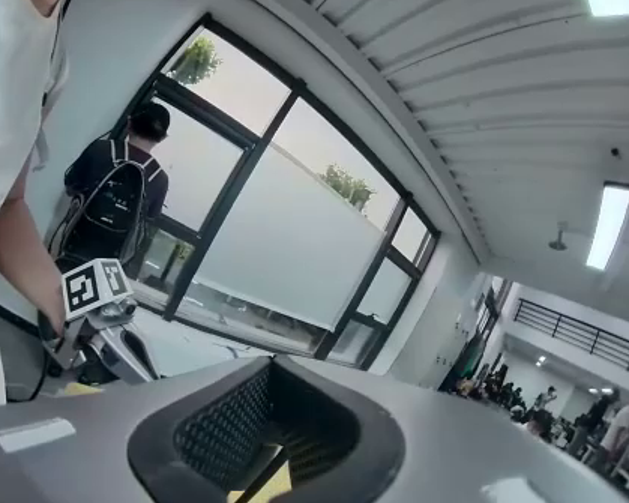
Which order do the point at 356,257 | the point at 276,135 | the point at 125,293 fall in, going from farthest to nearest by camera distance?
1. the point at 356,257
2. the point at 276,135
3. the point at 125,293

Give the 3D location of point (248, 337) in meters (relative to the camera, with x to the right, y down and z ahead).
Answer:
(-0.587, 0.794, 1.944)

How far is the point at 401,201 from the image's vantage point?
8.445 feet

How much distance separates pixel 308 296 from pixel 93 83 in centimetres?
234.8

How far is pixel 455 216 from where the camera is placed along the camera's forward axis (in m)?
2.70

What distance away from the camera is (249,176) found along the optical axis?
1.62 meters

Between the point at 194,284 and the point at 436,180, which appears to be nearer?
the point at 194,284

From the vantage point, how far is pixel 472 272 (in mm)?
3441

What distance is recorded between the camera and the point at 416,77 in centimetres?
142.7

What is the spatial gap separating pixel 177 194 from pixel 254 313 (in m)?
1.21

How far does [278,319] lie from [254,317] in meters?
0.25

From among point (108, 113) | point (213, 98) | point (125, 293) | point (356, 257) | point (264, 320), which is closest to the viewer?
point (125, 293)

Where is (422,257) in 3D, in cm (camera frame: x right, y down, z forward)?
(149.1, 8.5, 306.3)

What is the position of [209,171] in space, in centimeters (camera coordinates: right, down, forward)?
(-74.8, -58.4, 146.5)

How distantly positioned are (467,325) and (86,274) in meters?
3.50

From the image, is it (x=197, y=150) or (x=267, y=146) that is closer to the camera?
(x=197, y=150)

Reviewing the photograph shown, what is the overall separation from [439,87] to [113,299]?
84.29 inches

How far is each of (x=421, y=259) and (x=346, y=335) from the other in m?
1.45

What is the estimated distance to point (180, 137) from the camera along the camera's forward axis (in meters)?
1.30

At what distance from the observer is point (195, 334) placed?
1.56 metres

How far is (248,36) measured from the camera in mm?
1282

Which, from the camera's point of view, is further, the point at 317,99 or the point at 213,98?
the point at 317,99

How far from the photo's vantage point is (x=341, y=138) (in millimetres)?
2019
